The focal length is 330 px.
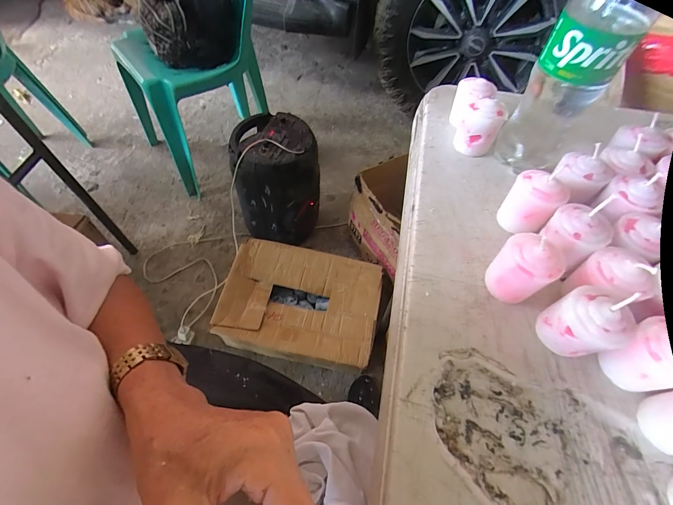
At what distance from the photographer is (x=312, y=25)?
4.413 feet

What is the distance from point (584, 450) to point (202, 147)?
5.397 ft

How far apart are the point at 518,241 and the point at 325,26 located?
1371 mm

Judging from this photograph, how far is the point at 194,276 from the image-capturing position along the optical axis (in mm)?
1095

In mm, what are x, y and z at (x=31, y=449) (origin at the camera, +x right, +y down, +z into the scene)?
(-144, 93, 154)

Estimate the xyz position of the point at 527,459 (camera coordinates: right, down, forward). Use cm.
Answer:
(11.4, 12.4, 19.5)

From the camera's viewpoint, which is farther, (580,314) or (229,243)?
(229,243)

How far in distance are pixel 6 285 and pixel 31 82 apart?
5.360ft

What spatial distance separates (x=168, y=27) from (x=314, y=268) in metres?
0.917

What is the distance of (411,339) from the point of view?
0.231m

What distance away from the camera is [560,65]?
23.5 cm

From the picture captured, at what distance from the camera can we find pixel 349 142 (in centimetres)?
149.3

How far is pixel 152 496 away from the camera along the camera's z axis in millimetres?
150

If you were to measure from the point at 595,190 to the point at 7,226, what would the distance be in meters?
0.391

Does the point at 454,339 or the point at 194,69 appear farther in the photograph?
the point at 194,69

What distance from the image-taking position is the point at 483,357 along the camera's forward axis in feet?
0.729

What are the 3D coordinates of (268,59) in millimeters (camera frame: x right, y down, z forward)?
(-456, -1297, 2194)

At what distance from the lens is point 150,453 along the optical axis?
0.528 ft

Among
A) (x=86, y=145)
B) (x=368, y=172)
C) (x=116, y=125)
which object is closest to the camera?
(x=368, y=172)

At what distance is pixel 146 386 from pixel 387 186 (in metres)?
0.945

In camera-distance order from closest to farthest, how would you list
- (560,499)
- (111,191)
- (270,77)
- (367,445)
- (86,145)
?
(560,499)
(367,445)
(111,191)
(86,145)
(270,77)

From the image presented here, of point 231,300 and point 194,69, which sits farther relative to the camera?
point 194,69

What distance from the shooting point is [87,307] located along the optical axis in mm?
234
